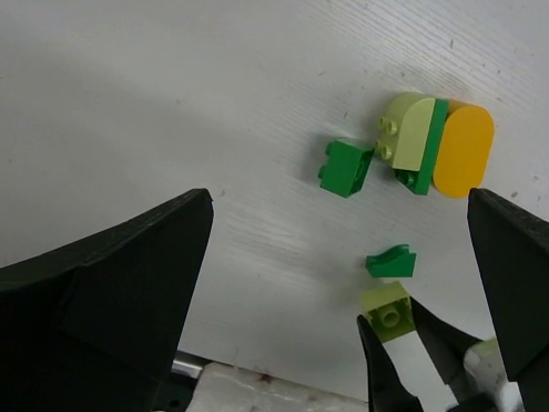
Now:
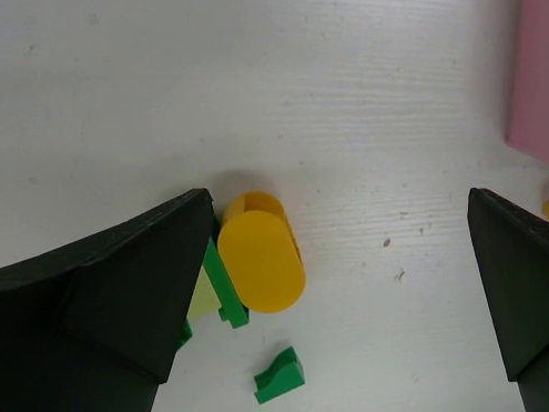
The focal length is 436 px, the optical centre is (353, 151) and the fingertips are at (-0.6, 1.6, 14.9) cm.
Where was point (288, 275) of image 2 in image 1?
[473, 171]
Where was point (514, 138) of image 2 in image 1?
out of view
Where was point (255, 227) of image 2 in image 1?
[476, 119]
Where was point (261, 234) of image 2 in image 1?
[476, 128]
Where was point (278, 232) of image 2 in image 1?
[487, 132]
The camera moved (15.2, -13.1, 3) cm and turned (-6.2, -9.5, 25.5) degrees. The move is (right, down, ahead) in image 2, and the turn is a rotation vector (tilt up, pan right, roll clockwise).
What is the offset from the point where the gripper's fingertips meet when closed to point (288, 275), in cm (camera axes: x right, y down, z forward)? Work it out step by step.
Same point in image 1: (473, 171)
Lens distortion: small
Corrected for the turn = (473, 171) rotated by (6.2, 9.5, -25.5) degrees = (540, 51)
Disparity in x = 540 − 288 = 252 px
Pixels from centre = 540 − 353 = 187 px
Depth = (focal length × move right − pixels from centre × move ahead) ÷ disparity = (436 × 15.2 − 187 × 3) ÷ 252 = (6627.2 − 561) ÷ 252 = 6066.2 ÷ 252 = 24.1 cm
Right of the camera = (x − centre x) × depth ÷ focal length = (288 − 353) × 24.1 ÷ 436 = -3.6 cm
Down from the camera = (y − centre y) × depth ÷ focal length = (275 − 151) × 24.1 ÷ 436 = 6.9 cm
From the fingertips = (right, down, depth) − fingertips = (-3.6, 6.9, 24.1) − (-0.6, 1.6, 14.9) = (-3.0, 5.3, 9.2) cm
Is that point where the fingertips would close? no
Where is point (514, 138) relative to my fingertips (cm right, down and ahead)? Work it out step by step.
Same point in image 1: out of view, so can't triangulate
Estimated depth ≈ 27.8 cm
Right of the camera = (x − centre x) × depth ÷ focal length = (514 − 353) × 27.8 ÷ 436 = 10.3 cm
Down from the camera = (y − centre y) × depth ÷ focal length = (138 − 151) × 27.8 ÷ 436 = -0.8 cm
From the fingertips = (right, down, depth) − fingertips = (10.3, -0.8, 27.8) − (-0.6, 1.6, 14.9) = (10.9, -2.4, 12.9) cm
Is that point where the fingertips would close? no
